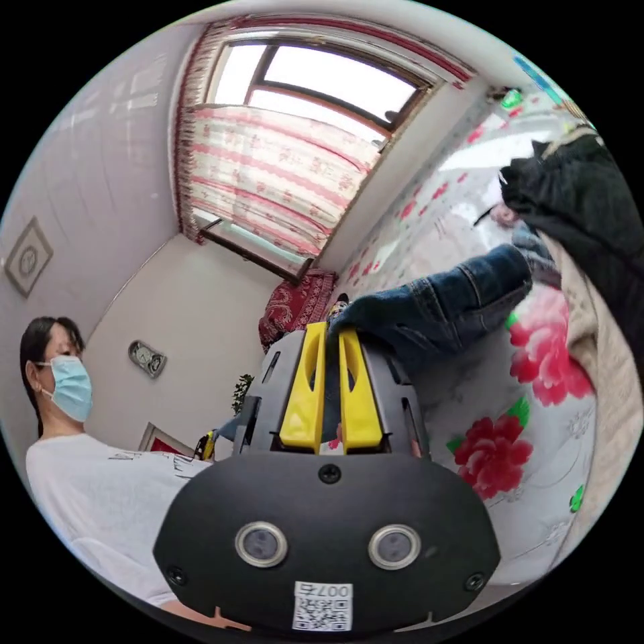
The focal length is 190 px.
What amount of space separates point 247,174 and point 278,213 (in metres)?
0.602

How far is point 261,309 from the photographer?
256.9 centimetres

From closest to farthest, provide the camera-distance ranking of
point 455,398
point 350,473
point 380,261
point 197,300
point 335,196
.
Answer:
point 350,473, point 455,398, point 380,261, point 335,196, point 197,300

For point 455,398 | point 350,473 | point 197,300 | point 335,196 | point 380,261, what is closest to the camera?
point 350,473

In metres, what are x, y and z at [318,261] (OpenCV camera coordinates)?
(-0.092, -0.902, 2.383)

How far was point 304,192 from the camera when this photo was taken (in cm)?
167.4

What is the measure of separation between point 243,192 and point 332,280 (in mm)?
1581

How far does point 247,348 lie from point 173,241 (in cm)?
228.6

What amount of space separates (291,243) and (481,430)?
260.5 centimetres

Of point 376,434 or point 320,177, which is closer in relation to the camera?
point 376,434

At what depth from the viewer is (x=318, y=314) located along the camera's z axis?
2.240 metres

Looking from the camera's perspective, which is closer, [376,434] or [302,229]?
[376,434]

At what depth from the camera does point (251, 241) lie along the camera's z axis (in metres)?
2.370

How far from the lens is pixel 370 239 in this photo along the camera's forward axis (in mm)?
1786

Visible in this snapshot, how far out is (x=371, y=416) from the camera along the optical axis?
0.066m

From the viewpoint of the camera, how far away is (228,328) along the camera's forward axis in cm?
233.3

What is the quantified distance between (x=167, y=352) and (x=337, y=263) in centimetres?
249.4

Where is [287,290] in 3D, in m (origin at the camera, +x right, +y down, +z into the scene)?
(-0.467, -0.503, 2.273)

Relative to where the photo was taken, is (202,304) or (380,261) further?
(202,304)

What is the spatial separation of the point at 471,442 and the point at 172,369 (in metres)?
2.762

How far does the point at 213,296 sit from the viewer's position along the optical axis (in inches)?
93.59

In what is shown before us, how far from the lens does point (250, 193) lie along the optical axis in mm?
1781

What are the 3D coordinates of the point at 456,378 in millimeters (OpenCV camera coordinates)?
(277, 100, 337)
